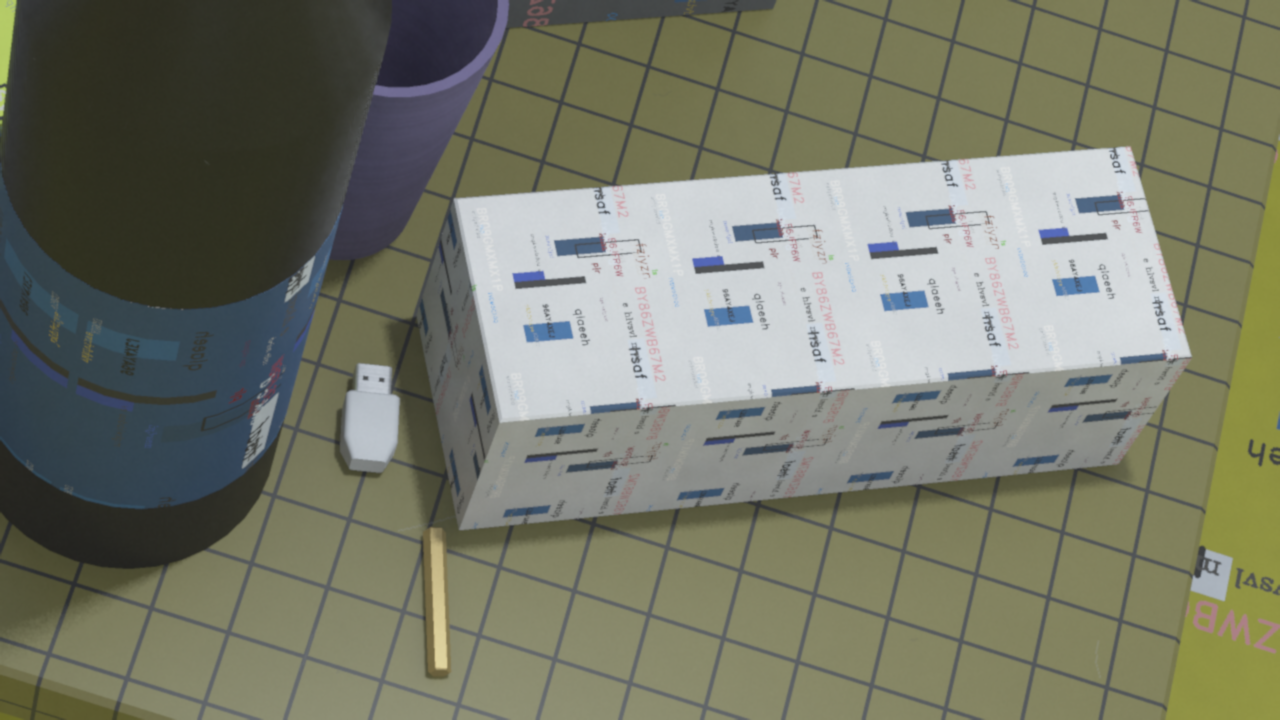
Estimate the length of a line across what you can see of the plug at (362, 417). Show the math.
Real size ~ 1.6 cm
Edge pixels: (342, 416), (398, 419)
Size in pixels = sqrt((398 - 342)**2 + (419 - 416)**2) = 56 px
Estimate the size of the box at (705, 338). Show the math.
Real size ~ 21.7 cm
Edge pixels: (427, 367), (1172, 292)
Size in pixels = sqrt((1172 - 427)**2 + (367 - 292)**2) = 749 px
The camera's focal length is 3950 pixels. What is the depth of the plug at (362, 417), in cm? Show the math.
Depth = focal length * real size / size in pixels = 3950 * 1.6 / 56 = 112.9 cm
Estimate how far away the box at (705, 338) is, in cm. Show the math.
Depth = focal length * real size / size in pixels = 3950 * 21.7 / 749 = 114.4 cm
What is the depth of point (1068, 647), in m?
1.162
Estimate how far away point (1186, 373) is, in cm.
121.5
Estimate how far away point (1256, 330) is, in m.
2.064
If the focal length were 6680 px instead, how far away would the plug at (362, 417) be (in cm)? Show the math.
Depth = focal length * real size / size in pixels = 6680 * 1.6 / 56 = 190.9 cm
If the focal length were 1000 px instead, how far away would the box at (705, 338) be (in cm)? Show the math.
Depth = focal length * real size / size in pixels = 1000 * 21.7 / 749 = 29.0 cm
